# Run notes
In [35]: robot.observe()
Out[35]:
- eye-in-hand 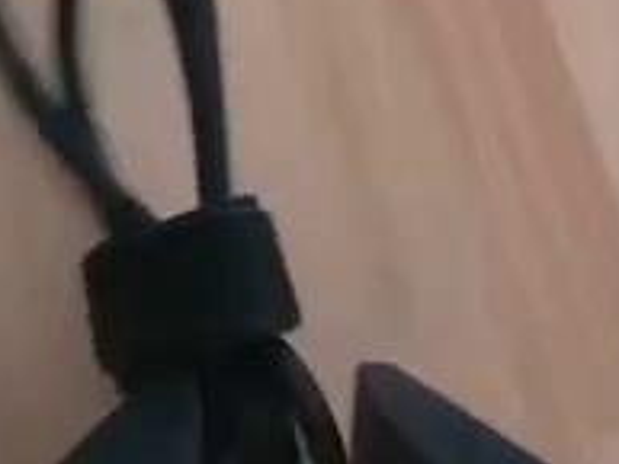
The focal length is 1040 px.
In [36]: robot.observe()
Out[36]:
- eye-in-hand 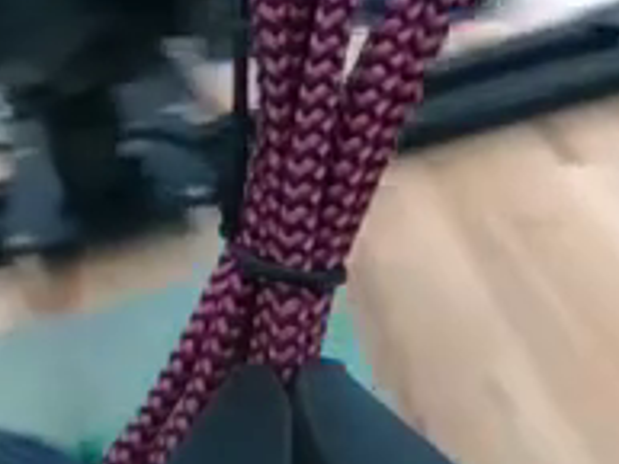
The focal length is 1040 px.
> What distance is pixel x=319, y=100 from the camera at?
10.2cm
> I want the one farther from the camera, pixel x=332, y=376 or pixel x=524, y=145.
Pixel x=524, y=145
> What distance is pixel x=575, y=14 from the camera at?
70.0cm
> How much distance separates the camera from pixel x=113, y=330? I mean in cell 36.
47.2cm
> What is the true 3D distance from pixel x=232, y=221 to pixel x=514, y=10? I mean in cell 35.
6.7cm
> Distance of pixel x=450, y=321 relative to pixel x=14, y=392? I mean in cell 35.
5.6cm
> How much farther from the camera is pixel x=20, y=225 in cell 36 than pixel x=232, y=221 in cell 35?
49.4cm
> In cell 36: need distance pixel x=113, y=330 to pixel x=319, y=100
38.6cm
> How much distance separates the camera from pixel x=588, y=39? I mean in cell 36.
67.3cm
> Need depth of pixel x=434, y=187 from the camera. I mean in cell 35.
14.1cm
